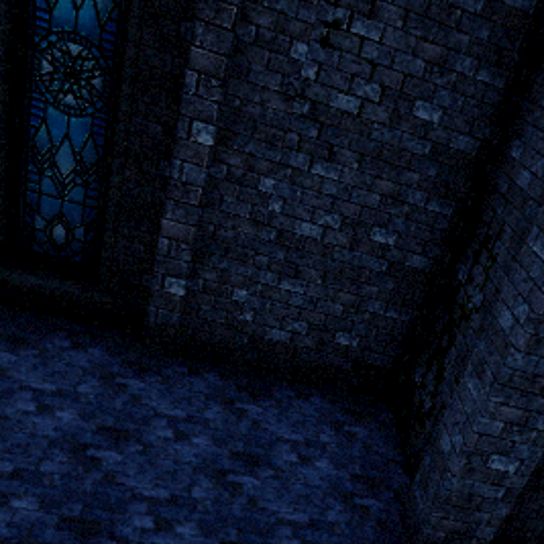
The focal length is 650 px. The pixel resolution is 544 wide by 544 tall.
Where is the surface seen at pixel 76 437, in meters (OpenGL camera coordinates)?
(-2.10, -1.83, -7.17)

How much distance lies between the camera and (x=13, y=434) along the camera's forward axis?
6.98m

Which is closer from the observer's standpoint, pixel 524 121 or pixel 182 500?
pixel 182 500

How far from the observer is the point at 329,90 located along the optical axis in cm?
812

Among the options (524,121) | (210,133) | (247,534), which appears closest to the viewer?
(247,534)

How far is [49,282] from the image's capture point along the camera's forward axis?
359 inches

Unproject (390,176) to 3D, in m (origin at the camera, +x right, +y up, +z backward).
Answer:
(1.51, 1.11, -8.44)

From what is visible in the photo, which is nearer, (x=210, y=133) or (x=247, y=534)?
(x=247, y=534)

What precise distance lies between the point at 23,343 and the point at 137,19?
13.0 feet

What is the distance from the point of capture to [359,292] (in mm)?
8997

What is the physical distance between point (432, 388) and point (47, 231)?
212 inches

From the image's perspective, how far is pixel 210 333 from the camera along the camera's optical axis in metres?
9.26

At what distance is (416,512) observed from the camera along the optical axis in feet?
22.1

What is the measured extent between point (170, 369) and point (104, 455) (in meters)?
2.06

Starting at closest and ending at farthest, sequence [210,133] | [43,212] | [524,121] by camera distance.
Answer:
[524,121] < [210,133] < [43,212]

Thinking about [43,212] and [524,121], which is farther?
[43,212]

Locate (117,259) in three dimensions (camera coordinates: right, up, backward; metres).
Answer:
(-1.96, 0.05, -9.12)

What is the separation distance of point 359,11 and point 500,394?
449 cm

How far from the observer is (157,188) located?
8784 millimetres

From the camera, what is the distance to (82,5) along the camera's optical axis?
27.4ft

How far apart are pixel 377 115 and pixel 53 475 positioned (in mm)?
5406

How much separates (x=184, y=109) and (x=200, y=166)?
24.6 inches

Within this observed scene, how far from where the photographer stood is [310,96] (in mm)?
8156
